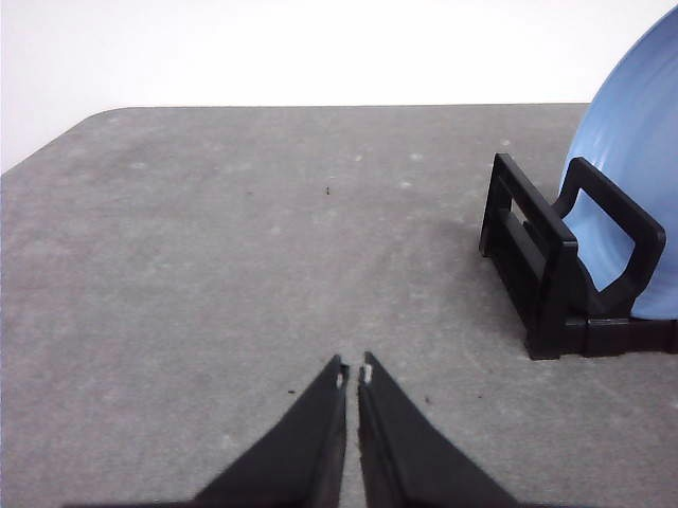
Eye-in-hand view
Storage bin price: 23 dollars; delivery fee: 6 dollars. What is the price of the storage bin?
23 dollars
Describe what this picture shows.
A gripper points over a mottled grey surface, with a blue plate standing in a black rack at the right side.
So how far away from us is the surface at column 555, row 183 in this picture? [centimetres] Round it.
48 cm
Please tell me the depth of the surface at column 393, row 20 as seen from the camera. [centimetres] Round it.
64 cm
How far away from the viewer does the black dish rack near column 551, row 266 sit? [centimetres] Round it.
25 cm
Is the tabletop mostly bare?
Yes, most of the tabletop is empty.
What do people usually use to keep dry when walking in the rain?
An umbrella or raincoat
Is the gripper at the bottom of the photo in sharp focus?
No, it looks blurry.
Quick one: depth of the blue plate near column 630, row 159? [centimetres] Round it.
34 cm
